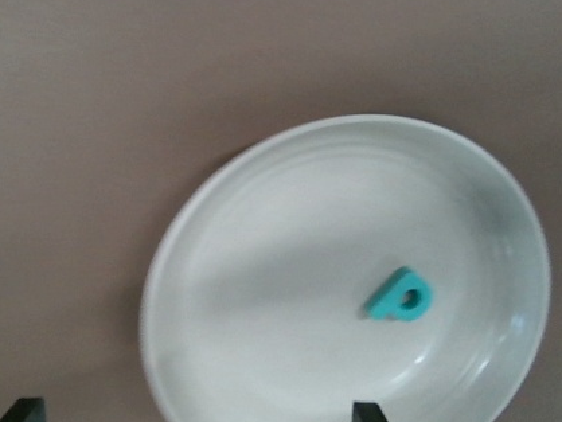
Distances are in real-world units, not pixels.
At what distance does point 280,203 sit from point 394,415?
13.8cm

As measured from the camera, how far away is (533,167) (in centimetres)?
27.3

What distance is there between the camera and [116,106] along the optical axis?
0.228m

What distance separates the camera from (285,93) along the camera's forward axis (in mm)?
241

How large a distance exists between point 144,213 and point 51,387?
0.106 meters

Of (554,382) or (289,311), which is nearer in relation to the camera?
(289,311)

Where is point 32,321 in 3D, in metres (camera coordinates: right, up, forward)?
(-0.123, -0.055, 0.246)

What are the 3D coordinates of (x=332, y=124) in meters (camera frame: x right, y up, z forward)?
(0.021, 0.036, 0.223)

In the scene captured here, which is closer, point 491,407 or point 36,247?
point 36,247

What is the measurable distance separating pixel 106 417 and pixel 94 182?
12.7 cm

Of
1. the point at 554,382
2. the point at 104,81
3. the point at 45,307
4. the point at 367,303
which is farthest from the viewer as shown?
the point at 554,382

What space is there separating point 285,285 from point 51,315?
11.7cm

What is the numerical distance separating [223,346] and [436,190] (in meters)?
0.130

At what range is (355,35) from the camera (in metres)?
0.240

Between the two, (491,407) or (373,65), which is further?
(491,407)

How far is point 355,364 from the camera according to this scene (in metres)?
0.279

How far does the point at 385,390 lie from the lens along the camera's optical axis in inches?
11.26

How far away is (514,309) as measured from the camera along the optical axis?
0.273 metres

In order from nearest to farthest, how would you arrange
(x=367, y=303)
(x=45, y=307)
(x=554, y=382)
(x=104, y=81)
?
(x=104, y=81) → (x=45, y=307) → (x=367, y=303) → (x=554, y=382)

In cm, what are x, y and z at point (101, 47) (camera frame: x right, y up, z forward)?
(-7.8, 7.1, 22.1)

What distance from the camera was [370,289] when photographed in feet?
0.884

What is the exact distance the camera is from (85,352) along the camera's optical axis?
0.255 m

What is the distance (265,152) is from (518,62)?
132mm
